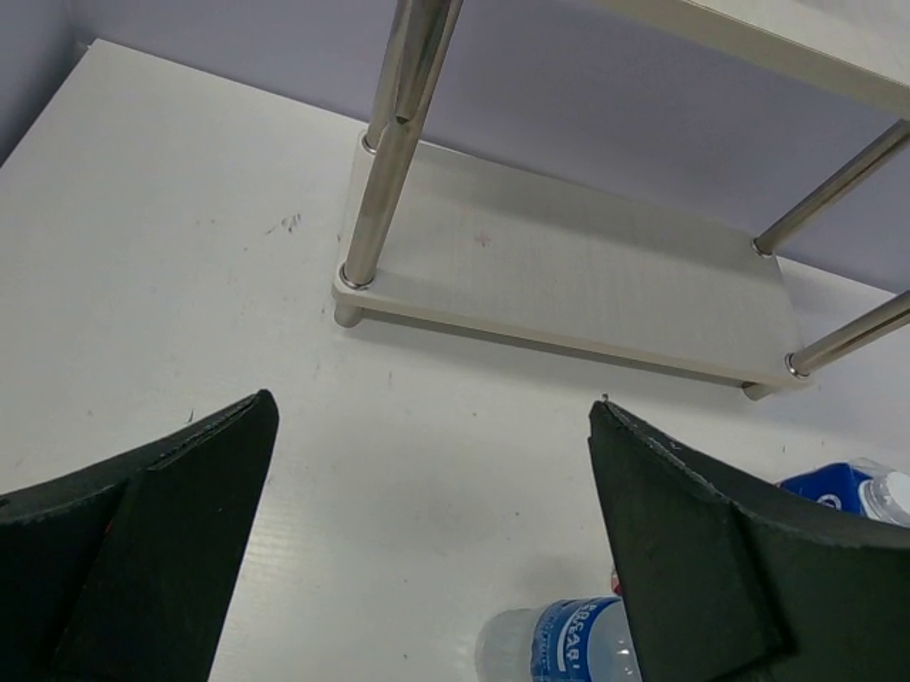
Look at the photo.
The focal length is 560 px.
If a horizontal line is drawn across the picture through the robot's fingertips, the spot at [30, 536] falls below it.
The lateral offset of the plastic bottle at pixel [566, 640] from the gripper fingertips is 6.9 centimetres right.
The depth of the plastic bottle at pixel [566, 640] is 30.8 centimetres.
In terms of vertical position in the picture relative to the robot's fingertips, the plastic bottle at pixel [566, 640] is further down.
